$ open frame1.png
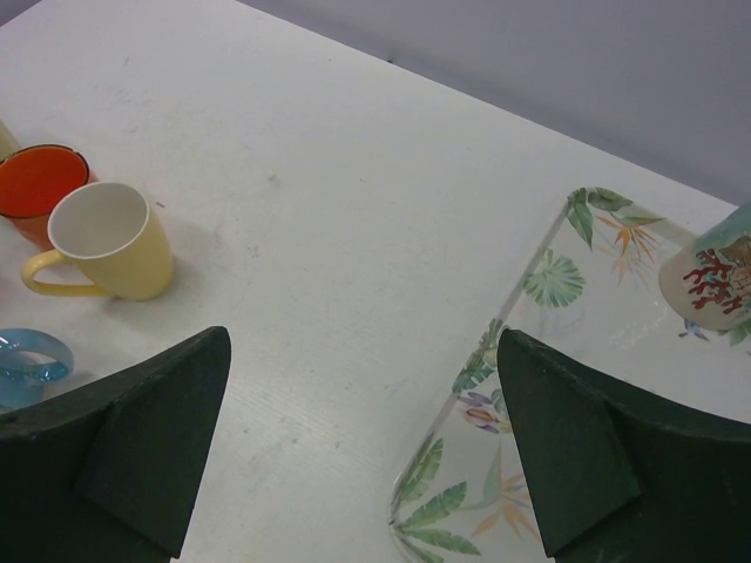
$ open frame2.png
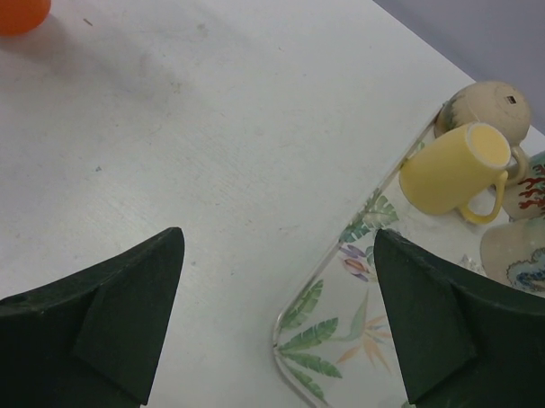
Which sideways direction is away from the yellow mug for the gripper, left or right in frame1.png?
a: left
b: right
b: right
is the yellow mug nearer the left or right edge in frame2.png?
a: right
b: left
a: right
